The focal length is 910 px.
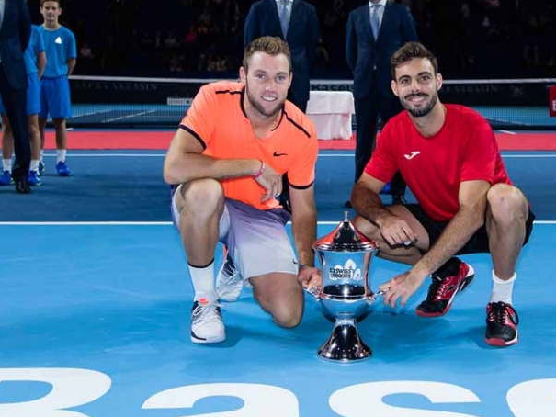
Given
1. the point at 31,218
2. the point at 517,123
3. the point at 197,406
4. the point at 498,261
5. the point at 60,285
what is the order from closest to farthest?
the point at 197,406 → the point at 498,261 → the point at 60,285 → the point at 31,218 → the point at 517,123

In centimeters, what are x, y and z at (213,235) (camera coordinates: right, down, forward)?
(-30, 13, 427)

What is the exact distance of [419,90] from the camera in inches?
166

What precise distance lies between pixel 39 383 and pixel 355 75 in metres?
5.45

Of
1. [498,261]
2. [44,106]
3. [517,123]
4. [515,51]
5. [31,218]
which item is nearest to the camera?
[498,261]

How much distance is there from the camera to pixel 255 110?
4.47m

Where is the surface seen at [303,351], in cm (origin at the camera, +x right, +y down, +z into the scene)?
(11, 63, 402)

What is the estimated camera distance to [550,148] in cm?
1375

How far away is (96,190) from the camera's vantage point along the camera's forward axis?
919 cm

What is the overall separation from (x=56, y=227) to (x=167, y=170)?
3038mm

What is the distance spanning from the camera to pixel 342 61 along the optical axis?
99.6ft

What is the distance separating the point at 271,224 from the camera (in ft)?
15.5

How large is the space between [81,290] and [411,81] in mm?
2195

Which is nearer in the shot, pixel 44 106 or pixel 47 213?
pixel 47 213

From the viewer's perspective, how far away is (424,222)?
4.77 meters

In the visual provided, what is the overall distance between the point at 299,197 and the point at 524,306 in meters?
1.34

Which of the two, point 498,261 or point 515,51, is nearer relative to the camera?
point 498,261

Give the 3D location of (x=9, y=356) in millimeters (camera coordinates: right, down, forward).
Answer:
(-1138, 631, 3960)

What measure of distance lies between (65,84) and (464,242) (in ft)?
22.9

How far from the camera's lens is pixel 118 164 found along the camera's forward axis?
11.6 meters

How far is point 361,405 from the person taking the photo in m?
3.29

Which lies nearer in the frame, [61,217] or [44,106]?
[61,217]

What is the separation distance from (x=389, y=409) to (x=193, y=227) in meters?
1.42
